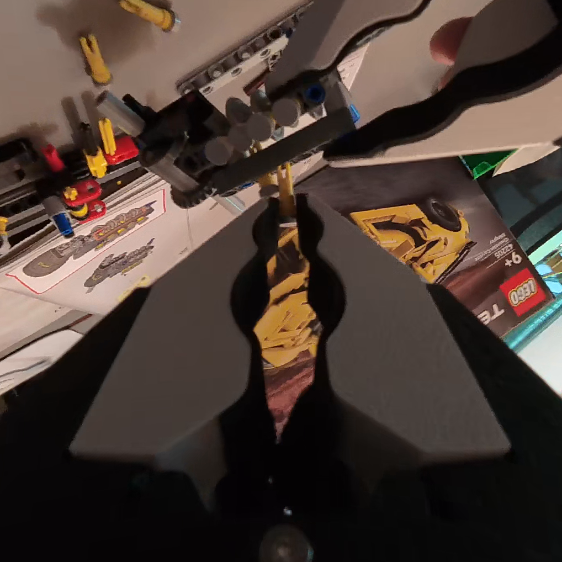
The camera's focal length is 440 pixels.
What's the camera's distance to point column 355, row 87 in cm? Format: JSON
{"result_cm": 32.3}
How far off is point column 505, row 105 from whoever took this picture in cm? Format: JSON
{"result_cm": 10.6}
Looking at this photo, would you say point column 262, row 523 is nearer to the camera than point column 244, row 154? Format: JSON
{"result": true}
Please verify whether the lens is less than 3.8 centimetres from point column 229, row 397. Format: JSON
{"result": false}
